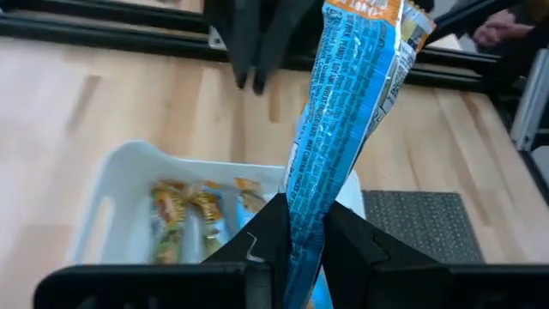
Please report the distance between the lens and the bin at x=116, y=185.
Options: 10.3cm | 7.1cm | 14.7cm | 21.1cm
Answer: 21.1cm
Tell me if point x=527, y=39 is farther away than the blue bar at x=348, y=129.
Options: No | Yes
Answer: Yes
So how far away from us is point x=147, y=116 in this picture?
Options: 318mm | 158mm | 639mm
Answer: 318mm
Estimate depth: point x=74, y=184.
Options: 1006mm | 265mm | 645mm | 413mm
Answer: 265mm
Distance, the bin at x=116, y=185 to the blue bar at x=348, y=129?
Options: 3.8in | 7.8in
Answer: 7.8in
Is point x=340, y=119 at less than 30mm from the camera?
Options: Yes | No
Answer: No
